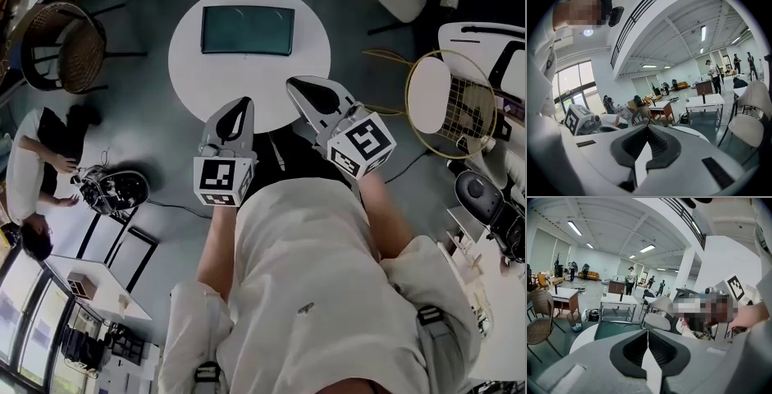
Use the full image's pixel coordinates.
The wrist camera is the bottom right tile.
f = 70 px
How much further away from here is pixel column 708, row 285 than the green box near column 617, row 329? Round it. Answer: 1.5 metres.
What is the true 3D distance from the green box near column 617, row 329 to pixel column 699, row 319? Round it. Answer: 0.4 metres.
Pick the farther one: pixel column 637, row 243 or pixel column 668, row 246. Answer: Pixel column 637, row 243.
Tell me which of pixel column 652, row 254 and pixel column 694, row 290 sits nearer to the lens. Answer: Pixel column 694, row 290.
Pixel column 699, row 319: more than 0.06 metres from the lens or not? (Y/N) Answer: Y.
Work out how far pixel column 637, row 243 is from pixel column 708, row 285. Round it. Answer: 3.6 metres.
